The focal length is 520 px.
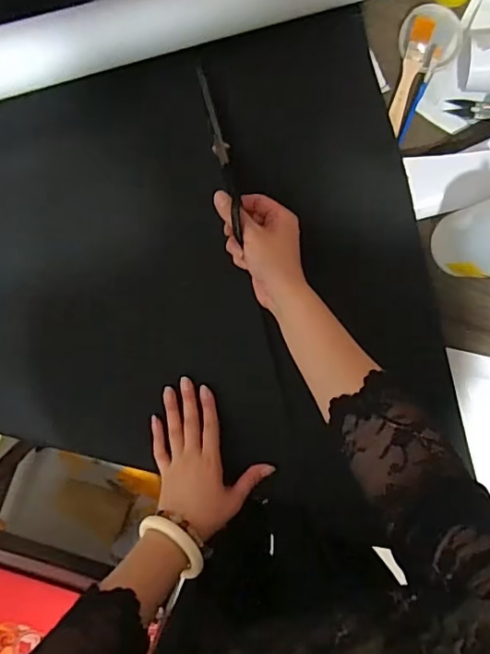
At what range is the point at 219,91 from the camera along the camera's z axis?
58.5 centimetres

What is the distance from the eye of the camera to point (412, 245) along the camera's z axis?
579mm

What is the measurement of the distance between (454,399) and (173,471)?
33.9 centimetres

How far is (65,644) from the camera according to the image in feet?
1.421

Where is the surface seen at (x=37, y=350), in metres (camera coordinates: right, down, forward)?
(-0.242, 0.027, 0.648)

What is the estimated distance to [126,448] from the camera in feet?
2.134

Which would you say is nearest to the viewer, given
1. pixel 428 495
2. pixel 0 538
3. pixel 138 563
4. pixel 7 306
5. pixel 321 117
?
pixel 428 495

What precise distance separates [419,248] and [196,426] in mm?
328

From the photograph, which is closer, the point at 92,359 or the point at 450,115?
the point at 450,115

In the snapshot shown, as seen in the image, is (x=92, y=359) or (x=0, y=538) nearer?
(x=92, y=359)

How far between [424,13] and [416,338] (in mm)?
369

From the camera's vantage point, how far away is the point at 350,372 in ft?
1.530

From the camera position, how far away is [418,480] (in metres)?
0.412

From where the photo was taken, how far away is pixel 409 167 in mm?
564

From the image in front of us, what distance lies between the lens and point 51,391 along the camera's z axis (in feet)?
2.129

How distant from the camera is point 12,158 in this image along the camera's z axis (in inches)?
23.82

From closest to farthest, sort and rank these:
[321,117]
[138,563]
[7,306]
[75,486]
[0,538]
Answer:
[138,563]
[321,117]
[7,306]
[0,538]
[75,486]

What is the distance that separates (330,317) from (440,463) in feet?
0.552

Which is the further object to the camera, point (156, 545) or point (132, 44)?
point (132, 44)

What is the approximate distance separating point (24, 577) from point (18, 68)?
84.5 cm

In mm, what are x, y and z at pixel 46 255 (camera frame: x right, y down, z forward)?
(-229, -85, 637)

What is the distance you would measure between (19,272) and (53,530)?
100.0 cm

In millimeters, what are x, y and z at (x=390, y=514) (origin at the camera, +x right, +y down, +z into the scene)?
(118, 151, 416)
